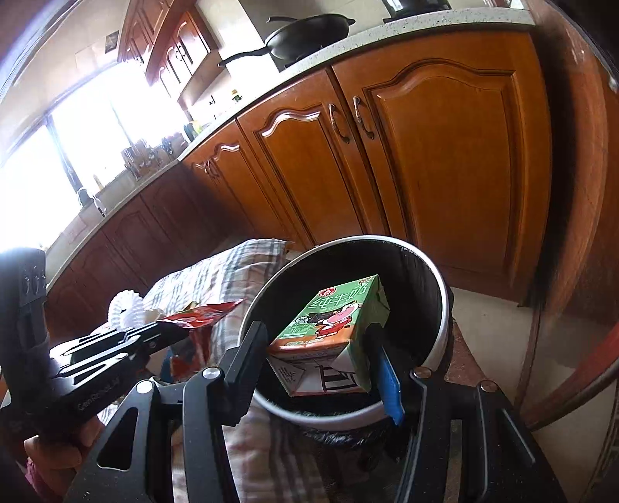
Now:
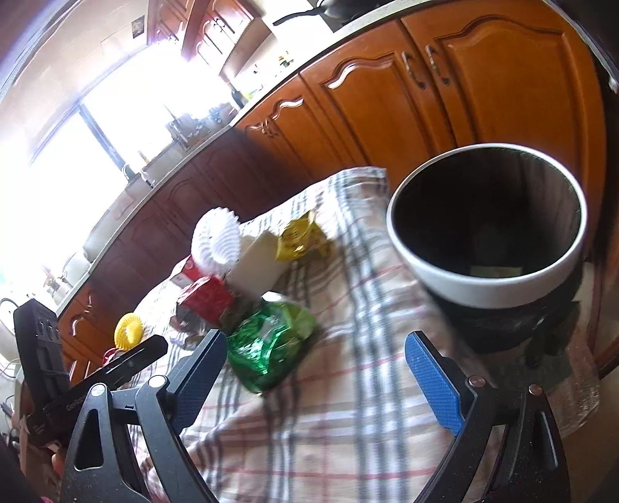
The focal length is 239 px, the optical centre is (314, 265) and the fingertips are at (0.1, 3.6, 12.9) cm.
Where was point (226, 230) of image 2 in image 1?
[132, 310]
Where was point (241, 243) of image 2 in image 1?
[146, 318]
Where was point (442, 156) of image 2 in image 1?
[322, 246]
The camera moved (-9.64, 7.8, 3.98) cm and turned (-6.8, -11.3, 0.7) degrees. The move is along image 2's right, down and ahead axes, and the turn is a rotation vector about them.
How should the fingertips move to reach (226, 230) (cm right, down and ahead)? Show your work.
In image 1: (132, 310)
Lens distortion: too large to triangulate
Estimated depth ≈ 27.2 cm
Right of the camera ≈ -10.7 cm
Down from the camera ≈ -4.3 cm
Offset = (right, down, depth) - fingertips = (-10.7, -4.3, 27.2) - (0.1, 3.6, 12.9) = (-10.8, -7.9, 14.3) cm
Would the fingertips close on that exact spot? no
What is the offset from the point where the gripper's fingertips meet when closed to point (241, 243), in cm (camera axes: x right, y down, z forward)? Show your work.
In image 1: (146, 318)
Lens distortion: too large to triangulate
Estimated depth ≈ 29.0 cm
Right of the camera ≈ -9.2 cm
Down from the camera ≈ -2.8 cm
Offset = (right, down, depth) - fingertips = (-9.2, -2.8, 29.0) - (0.1, 3.6, 12.9) = (-9.3, -6.4, 16.1) cm
Would the fingertips close on that exact spot? no
